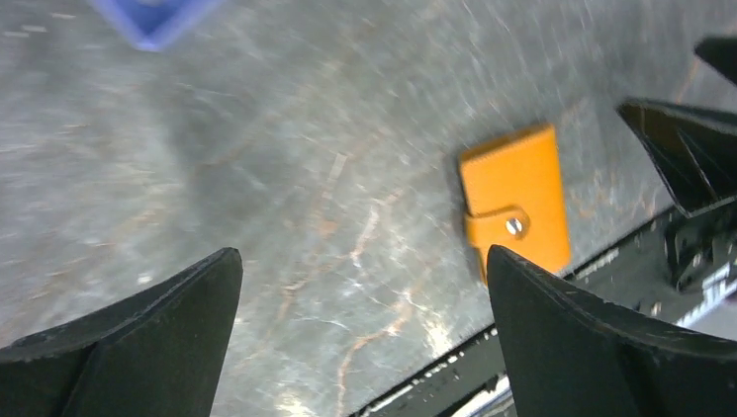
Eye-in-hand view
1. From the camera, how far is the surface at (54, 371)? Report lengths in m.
0.061 metres
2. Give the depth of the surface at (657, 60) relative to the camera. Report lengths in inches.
12.7 inches
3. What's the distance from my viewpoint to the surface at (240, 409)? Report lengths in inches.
10.9 inches
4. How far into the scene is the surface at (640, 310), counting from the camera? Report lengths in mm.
383 millimetres
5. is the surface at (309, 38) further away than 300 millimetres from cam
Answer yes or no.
no
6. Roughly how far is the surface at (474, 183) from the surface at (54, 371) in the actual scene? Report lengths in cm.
24.5 centimetres
